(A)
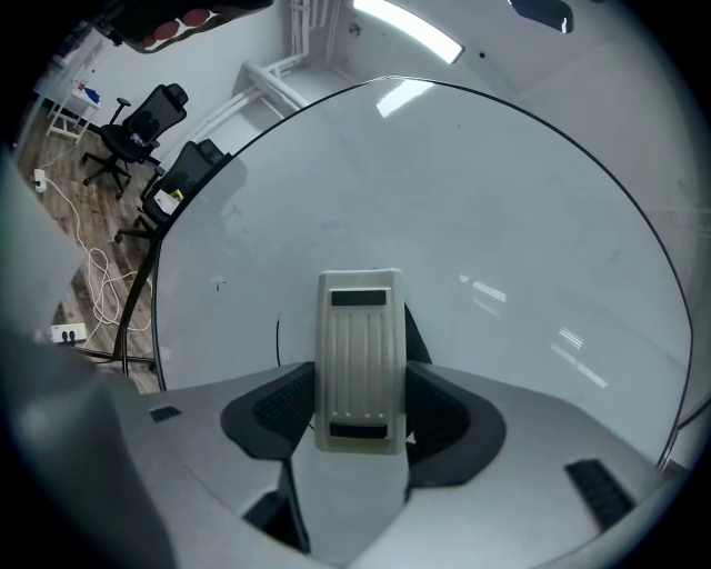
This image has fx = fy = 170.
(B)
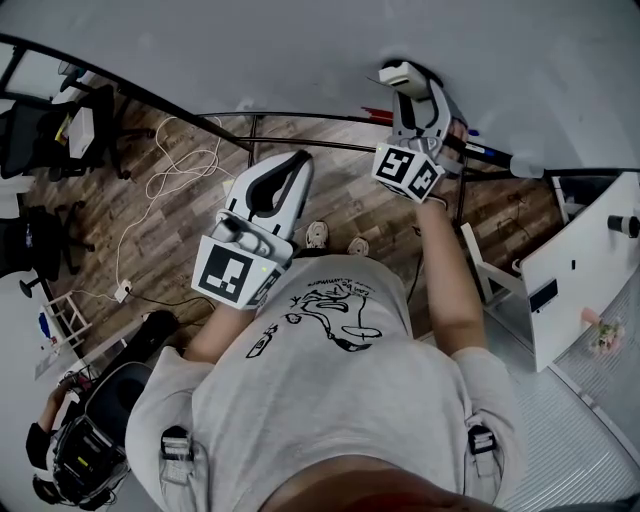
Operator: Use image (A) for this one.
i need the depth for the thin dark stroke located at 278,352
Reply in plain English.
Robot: The camera sees the thin dark stroke located at 278,352 at a depth of 13.6 cm.
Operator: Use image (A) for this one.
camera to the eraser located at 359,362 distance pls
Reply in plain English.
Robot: Seen from the camera, the eraser located at 359,362 lies at a depth of 8.8 cm.
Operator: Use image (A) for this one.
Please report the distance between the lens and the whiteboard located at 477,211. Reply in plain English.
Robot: The whiteboard located at 477,211 lies at roughly 13.3 cm from the camera.
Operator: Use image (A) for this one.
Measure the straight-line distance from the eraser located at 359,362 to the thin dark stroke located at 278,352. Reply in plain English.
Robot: The eraser located at 359,362 and the thin dark stroke located at 278,352 sit about 8.9 cm from each other.
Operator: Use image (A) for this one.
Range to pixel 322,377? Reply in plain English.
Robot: The distance between the camera and pixel 322,377 comes out to 8.7 cm.
